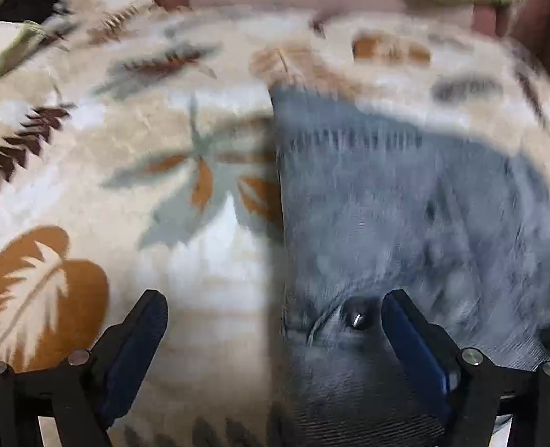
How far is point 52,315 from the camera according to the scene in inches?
5.72

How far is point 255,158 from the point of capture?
23.0 centimetres

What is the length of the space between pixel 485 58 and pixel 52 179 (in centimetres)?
66.8

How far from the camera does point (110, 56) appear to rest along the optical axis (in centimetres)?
34.3

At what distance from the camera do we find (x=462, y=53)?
1.373ft

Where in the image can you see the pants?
(401,226)

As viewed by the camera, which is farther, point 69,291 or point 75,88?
point 75,88

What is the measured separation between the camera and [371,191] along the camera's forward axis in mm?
157

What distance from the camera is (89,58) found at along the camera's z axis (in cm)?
33.6

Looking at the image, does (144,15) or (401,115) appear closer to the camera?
(401,115)

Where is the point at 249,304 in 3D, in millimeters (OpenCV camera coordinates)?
(-14, 43, 164)

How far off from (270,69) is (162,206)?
21.2 cm

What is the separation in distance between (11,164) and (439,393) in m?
0.340

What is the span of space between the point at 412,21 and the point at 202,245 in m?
0.625

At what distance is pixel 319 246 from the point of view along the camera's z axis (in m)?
0.139

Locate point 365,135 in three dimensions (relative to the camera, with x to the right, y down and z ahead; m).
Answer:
(0.055, -0.053, 0.178)

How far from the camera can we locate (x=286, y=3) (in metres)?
0.512

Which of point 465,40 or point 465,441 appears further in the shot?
point 465,40
